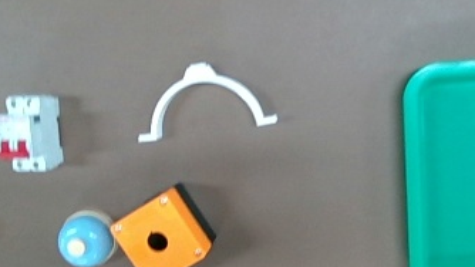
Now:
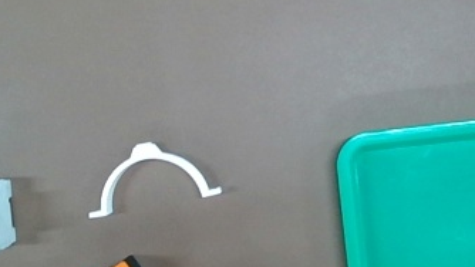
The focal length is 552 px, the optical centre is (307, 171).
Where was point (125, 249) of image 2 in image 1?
[175, 175]
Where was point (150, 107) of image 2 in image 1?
[205, 25]
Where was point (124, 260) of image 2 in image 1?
[173, 187]
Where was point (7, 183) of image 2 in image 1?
[55, 101]
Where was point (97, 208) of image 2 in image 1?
[147, 131]
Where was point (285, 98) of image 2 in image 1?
[350, 22]
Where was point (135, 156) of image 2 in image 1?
[188, 79]
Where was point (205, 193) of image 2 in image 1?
[260, 121]
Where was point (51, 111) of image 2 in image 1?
[102, 26]
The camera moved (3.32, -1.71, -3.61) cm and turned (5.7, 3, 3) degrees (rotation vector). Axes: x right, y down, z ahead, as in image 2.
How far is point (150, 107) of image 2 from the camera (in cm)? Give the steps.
Match in image 1: (205, 25)
Lens distortion: small
Corrected for the turn = (205, 25) rotated by (-5.7, -3, -3) degrees = (171, 87)
Disparity in x = 171 - 150 = 21 px
Pixels from centre = 171 - 307 = -136 px
Depth = (focal length * move right - pixels from centre * move ahead) / disparity = (552 * 3.32 - (-136) * (-3.61)) / 21 = (1832.64 - 490.96) / 21 = 1341.68 / 21 = 63.9 cm
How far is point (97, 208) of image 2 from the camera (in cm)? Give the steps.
Match in image 1: (147, 131)
Lens distortion: small
Corrected for the turn = (147, 131) rotated by (-5.7, -3, -3) degrees = (115, 195)
Disparity in x = 115 - 97 = 18 px
Pixels from centre = 115 - 307 = -192 px
Depth = (focal length * move right - pixels from centre * move ahead) / disparity = (552 * 3.32 - (-192) * (-3.61)) / 18 = (1832.64 - 693.12) / 18 = 1139.52 / 18 = 63.3 cm
